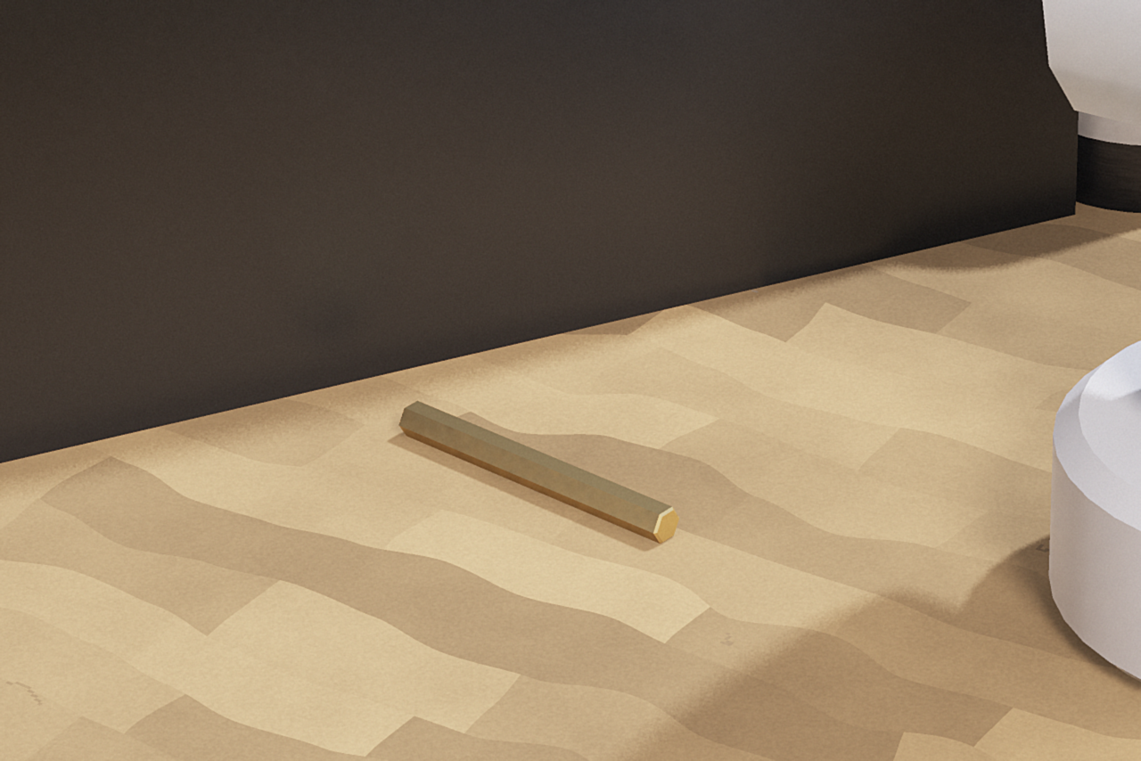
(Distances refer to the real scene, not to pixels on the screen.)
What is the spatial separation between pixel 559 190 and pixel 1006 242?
0.320 ft

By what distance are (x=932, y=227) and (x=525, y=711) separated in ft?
0.585

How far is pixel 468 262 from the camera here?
0.718 m

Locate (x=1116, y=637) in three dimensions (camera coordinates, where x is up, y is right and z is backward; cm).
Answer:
(-4.1, 8.7, -61.7)

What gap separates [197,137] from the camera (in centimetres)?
68.4

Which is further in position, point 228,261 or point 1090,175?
point 1090,175

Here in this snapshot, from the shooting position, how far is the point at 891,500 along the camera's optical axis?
2.215 feet

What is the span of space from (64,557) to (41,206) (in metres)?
0.062

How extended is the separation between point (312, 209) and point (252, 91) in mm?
27

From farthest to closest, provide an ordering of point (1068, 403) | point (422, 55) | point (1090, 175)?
point (1090, 175) > point (422, 55) > point (1068, 403)

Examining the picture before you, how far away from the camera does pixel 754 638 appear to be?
2.092 ft

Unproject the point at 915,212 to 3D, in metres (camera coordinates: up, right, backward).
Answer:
(0.033, 0.067, -0.754)

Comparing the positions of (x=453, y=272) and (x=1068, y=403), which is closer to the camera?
(x=1068, y=403)

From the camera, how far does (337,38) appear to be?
687 mm

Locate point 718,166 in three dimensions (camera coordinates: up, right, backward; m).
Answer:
(0.041, 0.028, -0.731)

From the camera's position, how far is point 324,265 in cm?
70.6

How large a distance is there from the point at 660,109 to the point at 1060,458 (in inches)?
5.17

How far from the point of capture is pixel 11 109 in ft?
2.190

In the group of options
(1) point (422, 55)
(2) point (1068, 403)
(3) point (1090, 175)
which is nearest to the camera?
(2) point (1068, 403)

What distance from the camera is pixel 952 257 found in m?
0.756

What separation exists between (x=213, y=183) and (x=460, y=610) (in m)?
0.096

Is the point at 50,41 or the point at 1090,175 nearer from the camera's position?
the point at 50,41

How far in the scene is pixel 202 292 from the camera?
69.9 centimetres
